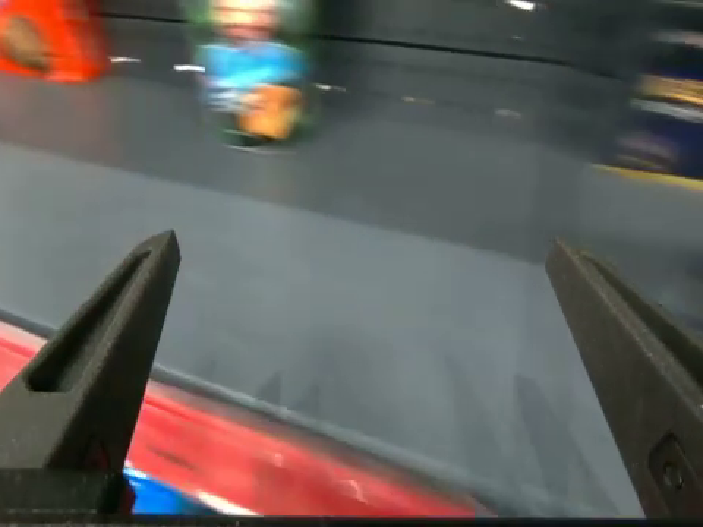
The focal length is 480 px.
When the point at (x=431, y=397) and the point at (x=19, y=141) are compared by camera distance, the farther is the point at (x=19, y=141).
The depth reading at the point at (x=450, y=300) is 25.2 cm.
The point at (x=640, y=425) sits 8.9 cm from the camera.
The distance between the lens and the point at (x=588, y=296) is 10.8 cm.
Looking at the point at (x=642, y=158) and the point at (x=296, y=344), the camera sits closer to the point at (x=296, y=344).
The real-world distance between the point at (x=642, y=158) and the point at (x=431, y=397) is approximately 28.8 cm.
